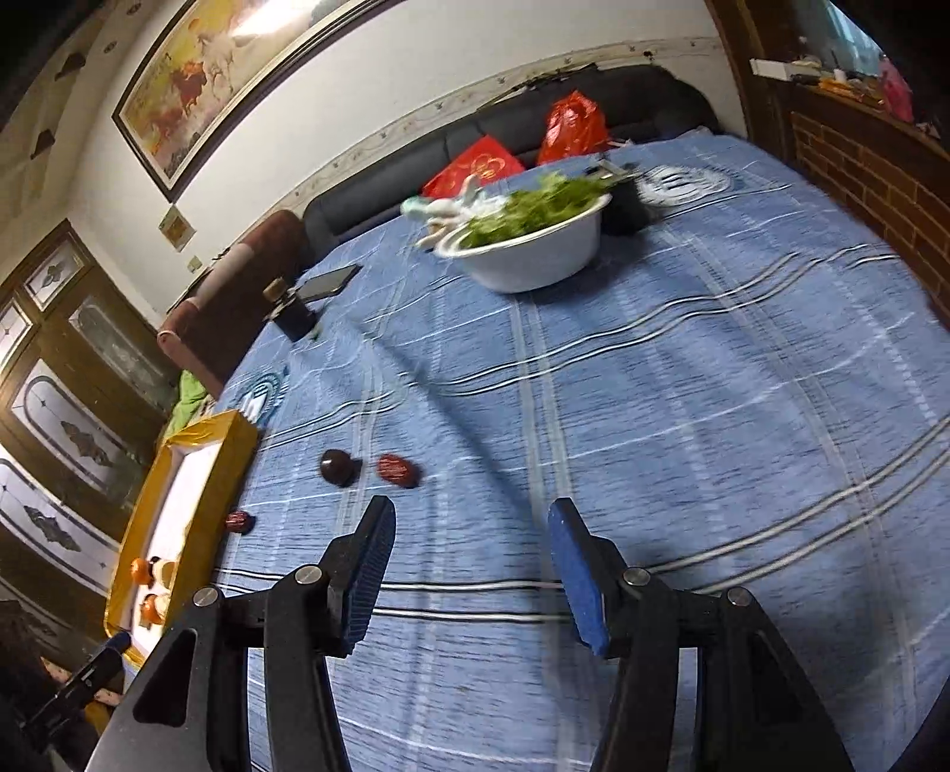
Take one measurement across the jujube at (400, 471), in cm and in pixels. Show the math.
Real size ≈ 3.2 cm
Opposite edges: (376, 462), (421, 480)
Size in pixels = √((421 - 376)² + (480 - 462)²) = 48 px
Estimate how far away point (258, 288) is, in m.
1.385
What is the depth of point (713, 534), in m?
0.127
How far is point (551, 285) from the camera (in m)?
0.285
